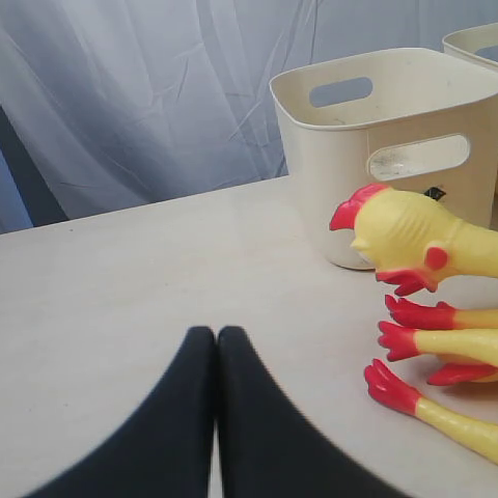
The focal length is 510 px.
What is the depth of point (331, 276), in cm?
47.6
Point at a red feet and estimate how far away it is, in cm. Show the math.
Location: (387, 389)
Edges: (380, 403), (400, 378)
Span in pixels = √((400 − 380)² + (403 − 378)²) = 32 px
Real span ≈ 2.1 cm
Depth = focal length × real span ÷ span in pixels = 510 × 2.1 ÷ 32 = 33.5 cm
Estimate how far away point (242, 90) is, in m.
0.79
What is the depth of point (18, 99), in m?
0.88
